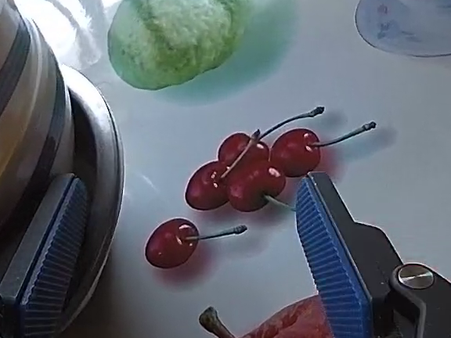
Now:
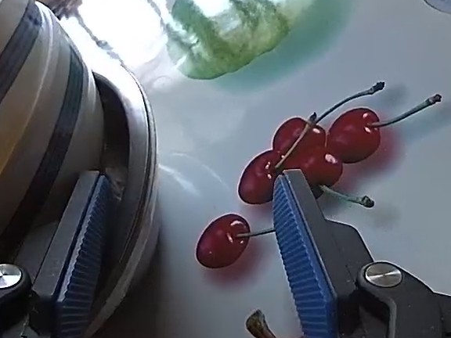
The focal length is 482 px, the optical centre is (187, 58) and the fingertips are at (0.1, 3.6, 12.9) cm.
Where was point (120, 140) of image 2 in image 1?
[87, 146]
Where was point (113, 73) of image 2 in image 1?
[73, 80]
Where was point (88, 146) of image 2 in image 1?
[64, 152]
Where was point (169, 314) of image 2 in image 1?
[121, 312]
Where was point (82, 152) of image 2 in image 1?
[59, 157]
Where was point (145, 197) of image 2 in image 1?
[116, 203]
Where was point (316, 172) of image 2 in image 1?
[262, 183]
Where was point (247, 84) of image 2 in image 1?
[191, 97]
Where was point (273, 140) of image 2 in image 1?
[218, 152]
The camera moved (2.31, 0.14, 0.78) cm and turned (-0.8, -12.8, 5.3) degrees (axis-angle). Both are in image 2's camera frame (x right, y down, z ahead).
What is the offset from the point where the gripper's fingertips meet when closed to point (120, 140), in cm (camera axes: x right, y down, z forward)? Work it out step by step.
In image 1: (87, 146)
Lens distortion: small
With the camera's turn undone = (87, 146) rotated by (0.8, 12.8, -5.3) degrees = (204, 141)
Parallax in x = 204 - 120 = 84 px
Pixels from centre = 204 - 187 = 17 px
Depth = (focal length × move right - pixels from centre × move ahead) / parallax = (482 × 2.31 - 17 × 0.78) / 84 = (1113.42 - 13.26) / 84 = 1100.16 / 84 = 13.1 cm
Right of the camera = (x - centre x) × depth / focal length = (120 - 187) × 13.1 / 482 = -1.8 cm
Down from the camera = (y - centre y) × depth / focal length = (140 - 58) × 13.1 / 482 = 2.2 cm
Offset = (right, down, depth) - fingertips = (-1.8, 2.2, 13.1) - (0.1, 3.6, 12.9) = (-1.9, -1.4, 0.2) cm
Between the fingers? maybe
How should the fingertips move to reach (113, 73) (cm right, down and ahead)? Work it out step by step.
In image 1: (73, 80)
Lens distortion: small
With the camera's turn undone = (73, 80) rotated by (0.8, 12.8, -5.3) degrees = (185, 78)
Parallax in x = 185 - 113 = 72 px
Pixels from centre = 185 - 187 = -2 px
Depth = (focal length × move right - pixels from centre × move ahead) / parallax = (482 × 2.31 - (-2) × 0.78) / 72 = (1113.42 - (-1.56)) / 72 = 1114.98 / 72 = 15.5 cm
Right of the camera = (x - centre x) × depth / focal length = (113 - 187) × 15.5 / 482 = -2.4 cm
Down from the camera = (y - centre y) × depth / focal length = (73 - 58) × 15.5 / 482 = 0.5 cm
Offset = (right, down, depth) - fingertips = (-2.4, 0.5, 15.5) - (0.1, 3.6, 12.9) = (-2.5, -3.1, 2.6) cm
Between the fingers? no
